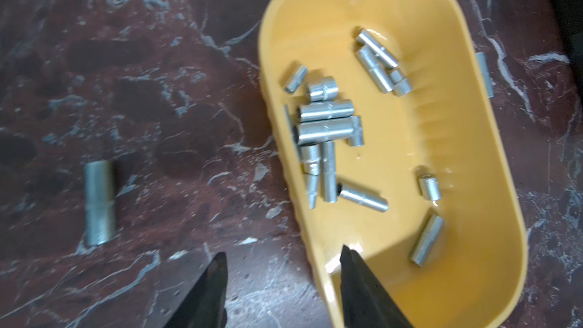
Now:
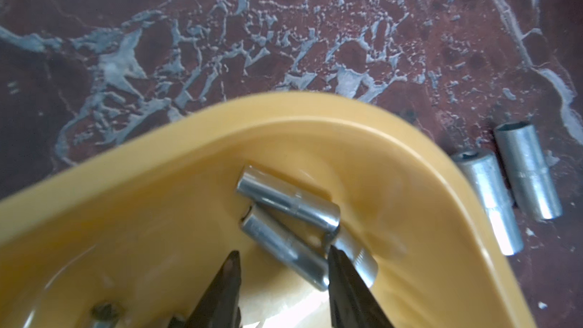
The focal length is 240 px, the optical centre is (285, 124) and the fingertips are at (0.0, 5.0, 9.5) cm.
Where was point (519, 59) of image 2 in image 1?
[479, 29]
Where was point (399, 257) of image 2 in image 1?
[428, 70]
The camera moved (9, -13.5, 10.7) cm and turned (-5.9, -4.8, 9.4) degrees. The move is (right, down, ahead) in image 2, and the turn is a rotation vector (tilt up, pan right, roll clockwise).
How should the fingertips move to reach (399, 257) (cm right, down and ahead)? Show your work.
Same point in image 1: (428, 70)
Lens distortion: small
With the camera's turn undone = (428, 70) rotated by (5.9, 4.8, -9.4) degrees = (448, 13)
Parallax in y = 13 - 257 = -244 px
Pixels from centre = 13 - 124 = -111 px
Depth = (focal length * move down - pixels from centre * move ahead) / parallax = (240 * (-13.5) - (-111) * 10.7) / (-244) = (-3240 - (-1187.7)) / (-244) = -2052.3 / (-244) = 8.4 cm
Right of the camera ≈ 4.0 cm
Down from the camera ≈ 4.4 cm
Offset = (right, down, depth) - fingertips = (4.0, 4.4, 8.4) - (0.0, 5.0, 9.5) = (4.0, -0.6, -1.1) cm
Between the fingers? maybe
